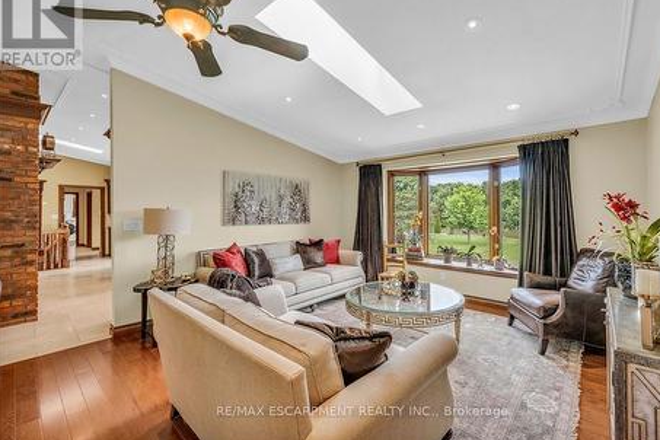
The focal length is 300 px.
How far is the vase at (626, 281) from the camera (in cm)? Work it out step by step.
Opposite edges: (623, 258), (626, 297)
True span ≈ 28.7 cm
Apparent span = sqrt((626 - 623)^2 + (297 - 258)^2) = 39 px
Distance = focal length * true span / apparent span = 300 * 28.7 / 39 = 220.8 cm
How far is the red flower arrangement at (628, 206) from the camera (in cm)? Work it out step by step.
Opposite edges: (603, 194), (648, 218)
True span ≈ 35.4 cm
Apparent span = sqrt((648 - 603)^2 + (218 - 194)^2) = 51 px
Distance = focal length * true span / apparent span = 300 * 35.4 / 51 = 208.2 cm
